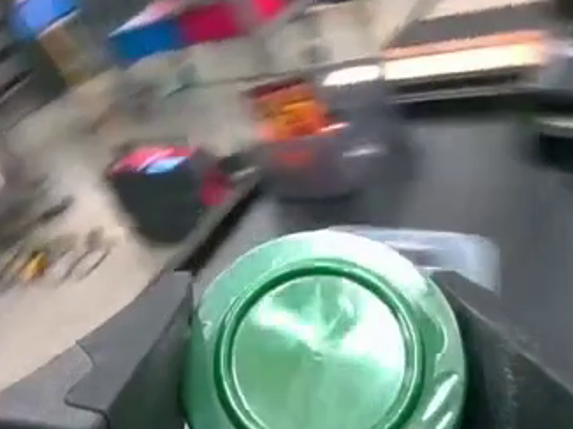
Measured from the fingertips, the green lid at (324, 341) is 2 centimetres away.
